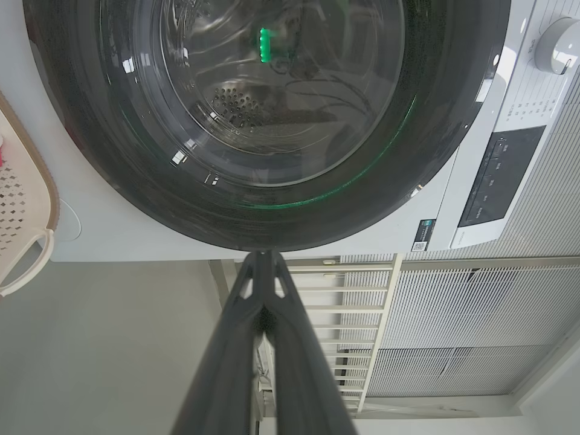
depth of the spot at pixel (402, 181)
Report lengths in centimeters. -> Approx. 40.3 centimeters
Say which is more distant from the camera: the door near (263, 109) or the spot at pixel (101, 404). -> The spot at pixel (101, 404)
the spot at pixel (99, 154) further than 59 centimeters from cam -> No
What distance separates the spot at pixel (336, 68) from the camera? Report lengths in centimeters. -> Approx. 40.1 centimeters
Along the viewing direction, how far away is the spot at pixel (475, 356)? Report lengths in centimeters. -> Approx. 246.8 centimeters
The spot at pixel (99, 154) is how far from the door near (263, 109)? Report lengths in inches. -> Approx. 9.2 inches
